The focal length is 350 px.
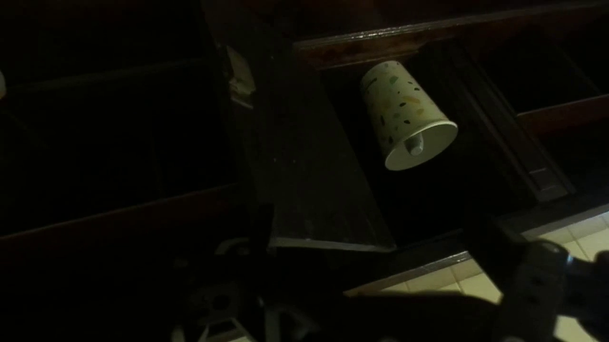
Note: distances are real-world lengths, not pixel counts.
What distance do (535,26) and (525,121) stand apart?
5.88 inches

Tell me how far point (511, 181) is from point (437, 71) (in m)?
0.15

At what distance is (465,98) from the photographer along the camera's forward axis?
37.8 cm

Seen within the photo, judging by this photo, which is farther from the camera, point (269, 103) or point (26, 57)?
point (26, 57)

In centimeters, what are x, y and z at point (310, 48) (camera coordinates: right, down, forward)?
(0.3, -13.1, 36.5)

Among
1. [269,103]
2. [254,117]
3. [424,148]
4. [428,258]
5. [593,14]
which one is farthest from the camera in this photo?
[593,14]

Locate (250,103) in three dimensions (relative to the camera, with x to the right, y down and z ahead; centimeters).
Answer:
(-3.6, -4.4, 22.0)

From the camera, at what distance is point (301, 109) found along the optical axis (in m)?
0.28

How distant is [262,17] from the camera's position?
321mm

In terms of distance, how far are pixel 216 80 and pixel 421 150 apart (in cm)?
22.2

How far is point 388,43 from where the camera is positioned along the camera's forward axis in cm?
39.7

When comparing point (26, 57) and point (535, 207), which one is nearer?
point (26, 57)

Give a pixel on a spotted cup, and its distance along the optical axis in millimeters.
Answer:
(404, 111), 375 millimeters

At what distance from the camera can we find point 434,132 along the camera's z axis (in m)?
0.36

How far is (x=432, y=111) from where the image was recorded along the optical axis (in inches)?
14.33

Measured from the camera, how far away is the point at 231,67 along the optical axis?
0.707ft

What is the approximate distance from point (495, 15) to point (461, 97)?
12.6 centimetres

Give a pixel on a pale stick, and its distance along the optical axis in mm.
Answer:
[415, 145], 359 mm

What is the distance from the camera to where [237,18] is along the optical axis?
0.916 feet
